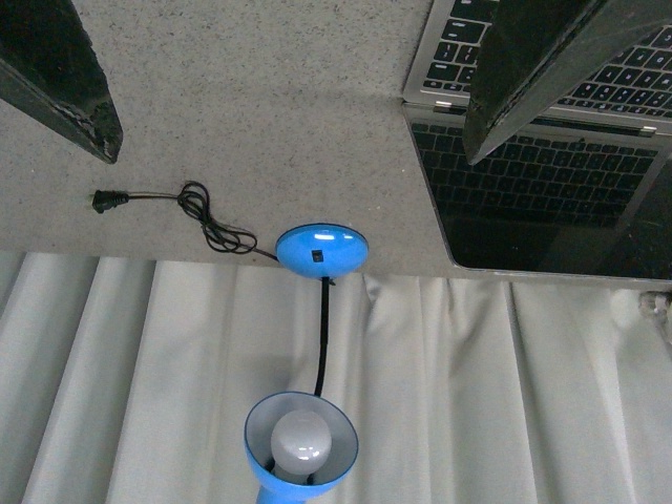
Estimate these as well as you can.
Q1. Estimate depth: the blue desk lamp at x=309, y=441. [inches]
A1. 15.6 inches

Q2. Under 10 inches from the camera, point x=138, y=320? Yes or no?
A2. no

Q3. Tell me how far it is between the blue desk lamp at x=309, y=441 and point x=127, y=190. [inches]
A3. 14.4 inches

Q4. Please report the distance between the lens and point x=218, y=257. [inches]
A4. 26.2 inches

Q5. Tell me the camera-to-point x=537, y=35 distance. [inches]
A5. 2.8 inches

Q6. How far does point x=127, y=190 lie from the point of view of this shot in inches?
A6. 20.3 inches

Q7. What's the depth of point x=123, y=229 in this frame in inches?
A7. 23.2 inches

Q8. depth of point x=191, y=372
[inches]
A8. 23.5 inches

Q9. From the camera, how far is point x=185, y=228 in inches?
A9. 23.2 inches

